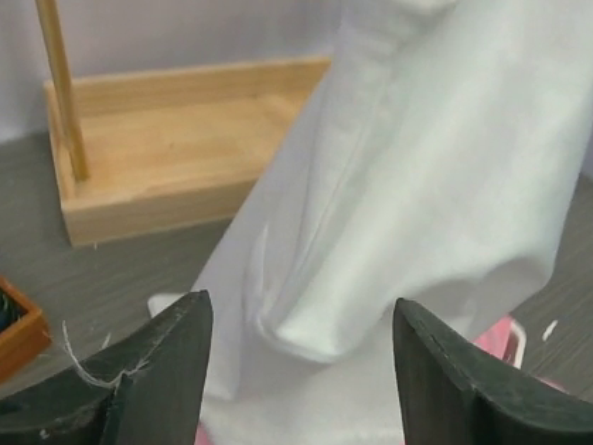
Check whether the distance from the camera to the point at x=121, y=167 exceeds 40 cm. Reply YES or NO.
YES

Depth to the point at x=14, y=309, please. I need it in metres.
Depth: 0.474 m.

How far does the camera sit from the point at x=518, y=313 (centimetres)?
Its depth is about 58.6 cm.

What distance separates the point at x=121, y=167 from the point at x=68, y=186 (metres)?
It's about 0.102 m.

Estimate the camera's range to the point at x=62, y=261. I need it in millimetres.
Close to 566 mm.

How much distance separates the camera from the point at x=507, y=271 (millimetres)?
The point at x=507, y=271 sits about 220 mm away.

